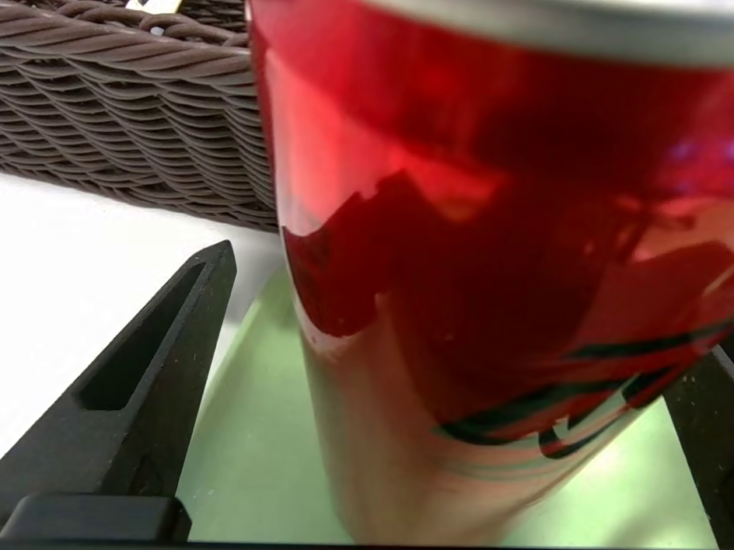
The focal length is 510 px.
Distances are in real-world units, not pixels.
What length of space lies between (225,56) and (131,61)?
0.027m

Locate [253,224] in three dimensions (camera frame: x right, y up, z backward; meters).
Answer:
(-0.049, 0.022, -0.222)

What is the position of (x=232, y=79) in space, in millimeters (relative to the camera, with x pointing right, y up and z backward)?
(-35, 51, -134)

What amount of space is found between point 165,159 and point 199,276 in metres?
0.099

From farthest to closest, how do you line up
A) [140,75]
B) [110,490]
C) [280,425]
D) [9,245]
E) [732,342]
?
[9,245] → [280,425] → [140,75] → [732,342] → [110,490]

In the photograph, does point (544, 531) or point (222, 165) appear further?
point (222, 165)

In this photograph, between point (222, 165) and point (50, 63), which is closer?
point (50, 63)

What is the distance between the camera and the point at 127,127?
17.5cm

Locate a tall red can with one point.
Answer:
(503,228)

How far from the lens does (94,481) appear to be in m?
0.067

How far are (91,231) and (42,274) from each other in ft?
0.088

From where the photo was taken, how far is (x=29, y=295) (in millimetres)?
203

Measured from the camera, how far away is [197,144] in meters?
0.172

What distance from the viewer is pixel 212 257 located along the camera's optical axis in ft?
0.391

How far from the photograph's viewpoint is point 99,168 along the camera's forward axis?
21.1 centimetres

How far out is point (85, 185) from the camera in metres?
0.229

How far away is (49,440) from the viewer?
73 millimetres

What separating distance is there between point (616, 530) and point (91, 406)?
148 millimetres
